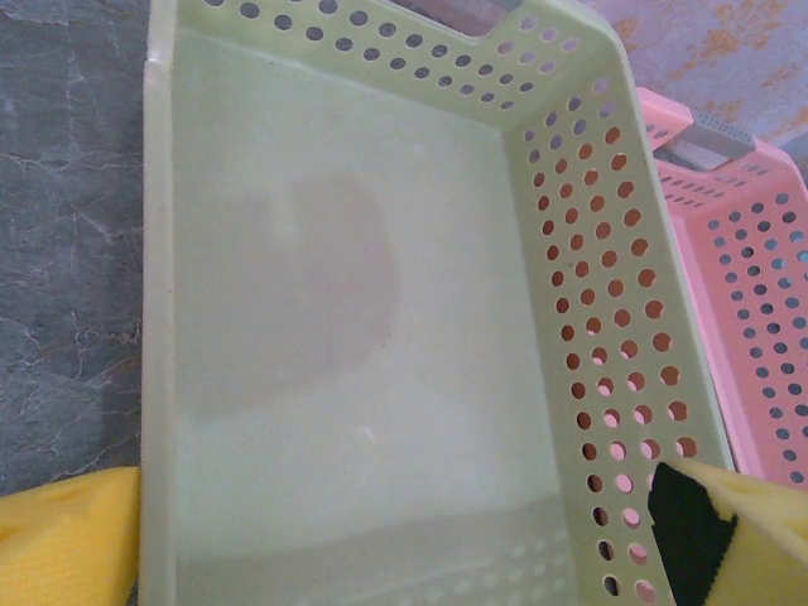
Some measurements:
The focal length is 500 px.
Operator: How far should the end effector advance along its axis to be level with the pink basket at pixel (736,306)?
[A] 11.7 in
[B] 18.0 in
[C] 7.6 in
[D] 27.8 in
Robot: [A]
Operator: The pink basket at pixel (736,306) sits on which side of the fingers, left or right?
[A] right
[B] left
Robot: [A]
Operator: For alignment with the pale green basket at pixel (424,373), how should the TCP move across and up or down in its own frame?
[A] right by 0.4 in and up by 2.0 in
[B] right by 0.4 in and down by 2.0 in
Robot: [B]
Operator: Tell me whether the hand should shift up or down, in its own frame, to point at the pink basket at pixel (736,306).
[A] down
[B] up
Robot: [A]
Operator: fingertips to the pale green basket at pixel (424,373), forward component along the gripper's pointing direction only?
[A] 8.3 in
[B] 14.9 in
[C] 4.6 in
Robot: [C]
